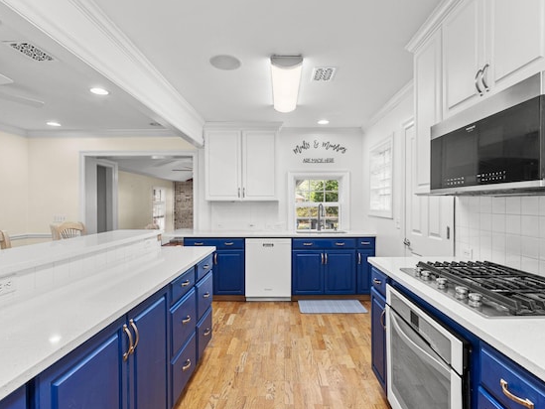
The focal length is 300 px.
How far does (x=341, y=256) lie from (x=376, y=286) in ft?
6.55

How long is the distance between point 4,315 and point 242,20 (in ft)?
6.27

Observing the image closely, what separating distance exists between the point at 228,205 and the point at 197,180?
62 cm

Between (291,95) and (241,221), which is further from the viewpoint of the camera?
(241,221)

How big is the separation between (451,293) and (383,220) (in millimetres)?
2586

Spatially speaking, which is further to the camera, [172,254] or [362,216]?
[362,216]

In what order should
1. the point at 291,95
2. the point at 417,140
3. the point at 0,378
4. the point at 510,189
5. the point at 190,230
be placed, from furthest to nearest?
the point at 190,230, the point at 291,95, the point at 417,140, the point at 510,189, the point at 0,378

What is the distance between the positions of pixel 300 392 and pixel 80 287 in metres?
1.56

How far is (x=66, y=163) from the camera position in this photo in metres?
4.81

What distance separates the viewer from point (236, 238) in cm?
410

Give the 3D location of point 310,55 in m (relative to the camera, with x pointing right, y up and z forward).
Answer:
(0.29, 1.15, 2.35)

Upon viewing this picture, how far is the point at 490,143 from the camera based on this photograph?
1.31 meters

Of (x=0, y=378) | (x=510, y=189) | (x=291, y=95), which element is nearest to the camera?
(x=0, y=378)

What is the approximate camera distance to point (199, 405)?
1.96 meters

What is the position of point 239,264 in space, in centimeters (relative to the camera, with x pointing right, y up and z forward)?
(-44, -80, 407)

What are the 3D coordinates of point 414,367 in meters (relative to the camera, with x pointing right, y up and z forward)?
(0.68, -0.78, 1.45)

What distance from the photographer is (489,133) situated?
1.32 meters

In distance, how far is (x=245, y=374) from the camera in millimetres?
2320

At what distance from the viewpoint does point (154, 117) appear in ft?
9.28

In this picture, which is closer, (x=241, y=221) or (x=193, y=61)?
(x=193, y=61)

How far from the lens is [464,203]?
2091 millimetres

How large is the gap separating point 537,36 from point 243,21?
4.93ft

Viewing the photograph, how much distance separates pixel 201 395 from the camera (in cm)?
207
